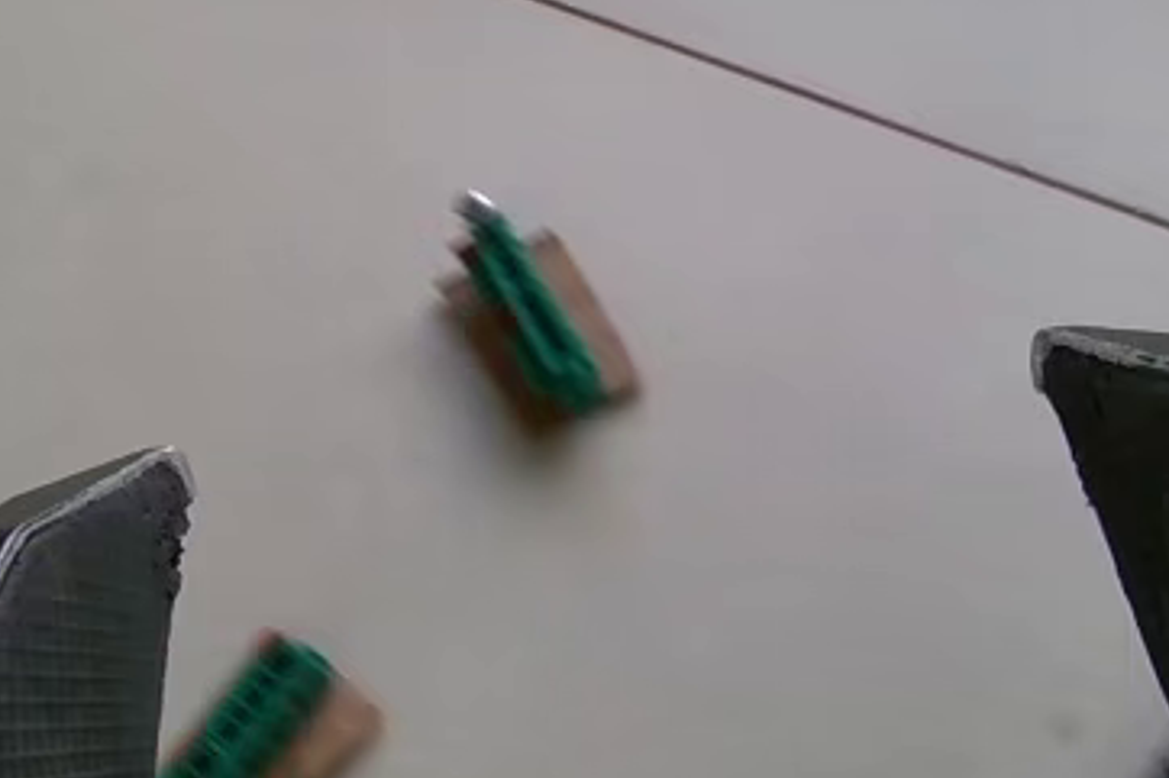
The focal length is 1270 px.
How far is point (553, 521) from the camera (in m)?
0.23
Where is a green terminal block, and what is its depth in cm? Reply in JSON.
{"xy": [557, 359], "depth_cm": 23.5}
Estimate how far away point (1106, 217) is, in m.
0.25
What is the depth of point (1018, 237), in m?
0.25
